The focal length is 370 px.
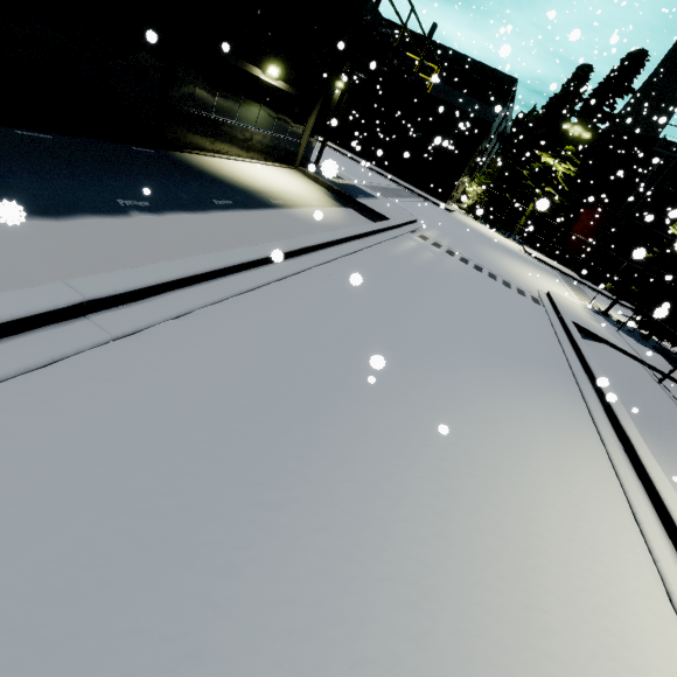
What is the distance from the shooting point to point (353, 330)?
634 cm

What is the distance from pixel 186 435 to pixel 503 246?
31.7m

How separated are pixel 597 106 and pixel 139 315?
140ft

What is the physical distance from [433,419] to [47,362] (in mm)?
4415

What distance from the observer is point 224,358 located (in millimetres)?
4289

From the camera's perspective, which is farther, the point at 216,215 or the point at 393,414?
the point at 216,215

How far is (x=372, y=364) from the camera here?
380cm

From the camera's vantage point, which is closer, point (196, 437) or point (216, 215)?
point (196, 437)

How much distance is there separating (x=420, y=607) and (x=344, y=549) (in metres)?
0.72

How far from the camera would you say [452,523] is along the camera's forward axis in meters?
3.73

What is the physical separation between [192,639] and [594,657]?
339 centimetres

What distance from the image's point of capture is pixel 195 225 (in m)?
7.54

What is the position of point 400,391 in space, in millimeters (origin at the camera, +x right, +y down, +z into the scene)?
(895, 774, 5393)

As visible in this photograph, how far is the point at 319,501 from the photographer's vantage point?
3.27 meters

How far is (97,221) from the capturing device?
583cm

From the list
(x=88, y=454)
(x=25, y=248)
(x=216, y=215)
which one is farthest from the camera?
(x=216, y=215)

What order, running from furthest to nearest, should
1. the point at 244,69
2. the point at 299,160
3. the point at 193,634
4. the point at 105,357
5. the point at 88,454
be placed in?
the point at 299,160 → the point at 244,69 → the point at 105,357 → the point at 88,454 → the point at 193,634

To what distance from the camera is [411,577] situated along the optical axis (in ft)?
10.0

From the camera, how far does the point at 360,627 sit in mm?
2559

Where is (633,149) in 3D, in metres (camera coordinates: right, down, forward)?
(26.31, -16.79, 34.67)

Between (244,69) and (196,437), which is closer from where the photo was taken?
(196,437)

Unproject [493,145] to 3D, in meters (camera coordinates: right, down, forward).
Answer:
(19.75, -24.67, 49.24)

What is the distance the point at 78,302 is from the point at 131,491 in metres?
2.08
